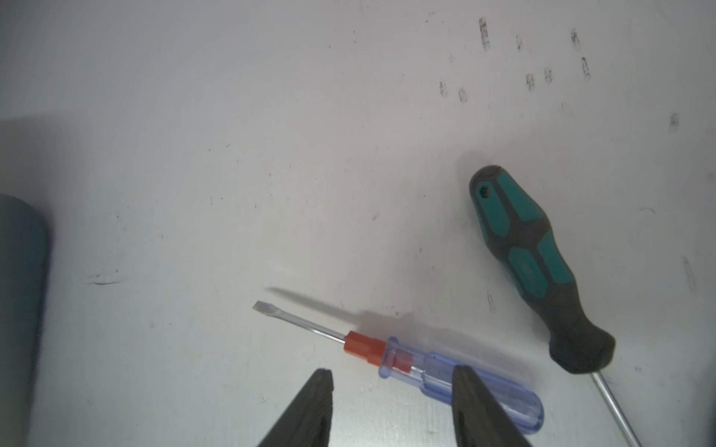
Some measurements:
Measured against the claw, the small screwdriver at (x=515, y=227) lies right.
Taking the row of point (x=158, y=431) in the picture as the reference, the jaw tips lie above it.
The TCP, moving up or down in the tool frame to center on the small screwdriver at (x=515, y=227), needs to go 3.8 cm up.
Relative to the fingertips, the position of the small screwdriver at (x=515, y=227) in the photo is higher.
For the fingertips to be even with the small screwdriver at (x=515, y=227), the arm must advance 4.4 cm.
